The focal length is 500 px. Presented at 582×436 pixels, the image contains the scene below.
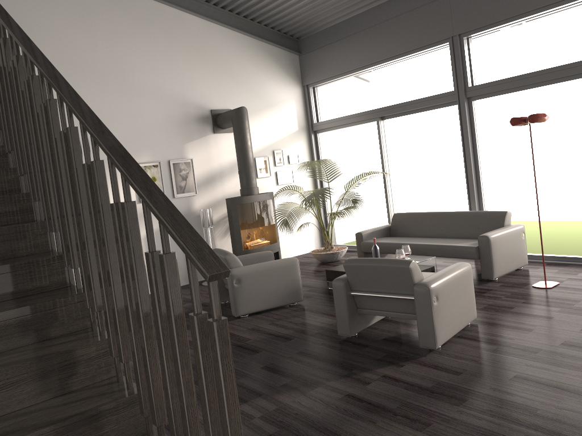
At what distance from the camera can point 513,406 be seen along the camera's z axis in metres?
2.94

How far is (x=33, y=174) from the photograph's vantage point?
2.87m

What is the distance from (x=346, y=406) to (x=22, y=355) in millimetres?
1933

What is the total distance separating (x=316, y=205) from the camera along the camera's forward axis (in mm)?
9136

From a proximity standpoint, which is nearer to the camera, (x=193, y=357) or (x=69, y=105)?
(x=69, y=105)

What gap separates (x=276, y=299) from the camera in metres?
5.62

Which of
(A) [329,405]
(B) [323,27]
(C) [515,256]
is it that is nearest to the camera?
(A) [329,405]

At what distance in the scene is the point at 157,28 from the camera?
24.9 ft

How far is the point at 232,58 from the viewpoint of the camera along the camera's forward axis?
8421 mm

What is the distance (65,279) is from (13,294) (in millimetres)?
245

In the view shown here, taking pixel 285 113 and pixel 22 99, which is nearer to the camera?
pixel 22 99

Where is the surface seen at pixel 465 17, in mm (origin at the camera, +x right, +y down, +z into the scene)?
(2307, -2387, 6647)

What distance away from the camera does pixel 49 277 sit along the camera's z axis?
8.53 ft

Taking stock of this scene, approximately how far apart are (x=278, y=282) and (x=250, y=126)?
3.71 metres

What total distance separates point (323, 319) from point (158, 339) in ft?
11.6

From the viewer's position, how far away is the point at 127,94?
7.28 metres

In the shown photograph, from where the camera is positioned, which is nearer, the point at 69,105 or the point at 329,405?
the point at 69,105

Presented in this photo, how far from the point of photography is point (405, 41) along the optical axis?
24.4 ft

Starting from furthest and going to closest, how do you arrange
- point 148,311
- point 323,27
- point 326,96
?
point 326,96 → point 323,27 → point 148,311

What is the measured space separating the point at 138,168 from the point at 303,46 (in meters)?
7.90

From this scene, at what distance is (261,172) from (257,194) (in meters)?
0.95

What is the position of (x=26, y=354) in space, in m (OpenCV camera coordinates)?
(-1.12, 0.66, 2.14)

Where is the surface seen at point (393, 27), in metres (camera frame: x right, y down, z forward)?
(1.54, -2.57, 7.57)
